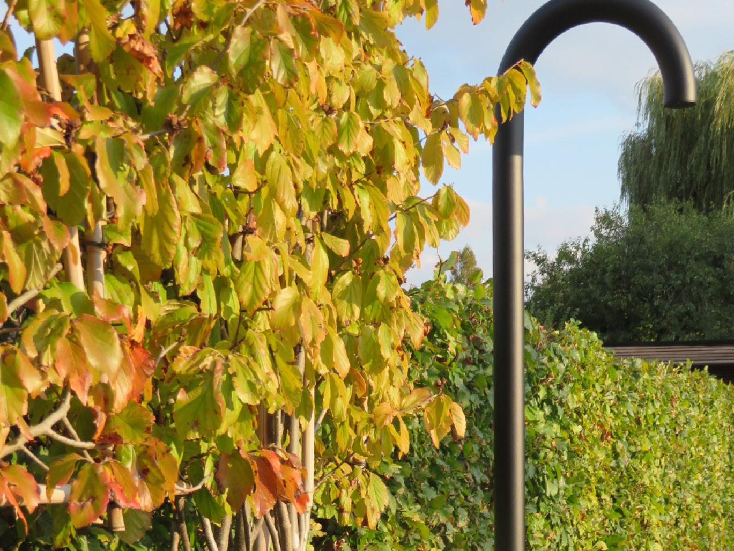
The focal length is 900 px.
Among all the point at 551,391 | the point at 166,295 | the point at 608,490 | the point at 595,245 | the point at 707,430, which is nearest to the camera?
the point at 166,295

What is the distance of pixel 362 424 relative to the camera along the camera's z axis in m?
2.80

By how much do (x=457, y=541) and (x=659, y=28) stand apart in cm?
251

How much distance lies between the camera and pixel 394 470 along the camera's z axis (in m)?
4.07

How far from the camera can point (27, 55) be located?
7.17ft

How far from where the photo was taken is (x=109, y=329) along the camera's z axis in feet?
5.60

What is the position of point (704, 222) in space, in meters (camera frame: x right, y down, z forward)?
(11.41, -1.80, 30.68)

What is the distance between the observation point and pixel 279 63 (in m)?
1.95

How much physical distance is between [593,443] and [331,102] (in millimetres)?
3473

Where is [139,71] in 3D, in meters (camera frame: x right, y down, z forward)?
(-0.53, -0.47, 2.08)

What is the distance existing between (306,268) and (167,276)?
0.43 m

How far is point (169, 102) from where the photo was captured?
2.00 metres

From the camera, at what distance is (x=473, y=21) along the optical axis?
317cm

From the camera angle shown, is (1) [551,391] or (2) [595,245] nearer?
(1) [551,391]

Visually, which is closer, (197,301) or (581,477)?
(197,301)

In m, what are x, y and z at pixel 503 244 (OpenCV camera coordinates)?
(0.47, -0.11, 3.14)

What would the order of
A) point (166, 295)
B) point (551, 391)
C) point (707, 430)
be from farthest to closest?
1. point (707, 430)
2. point (551, 391)
3. point (166, 295)

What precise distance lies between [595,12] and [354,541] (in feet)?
7.67

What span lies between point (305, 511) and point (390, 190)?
3.37ft

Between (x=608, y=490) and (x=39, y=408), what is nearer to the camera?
(x=39, y=408)

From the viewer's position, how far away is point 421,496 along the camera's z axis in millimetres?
4223

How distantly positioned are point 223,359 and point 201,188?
0.45 metres

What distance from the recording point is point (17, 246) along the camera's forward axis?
1.73 meters
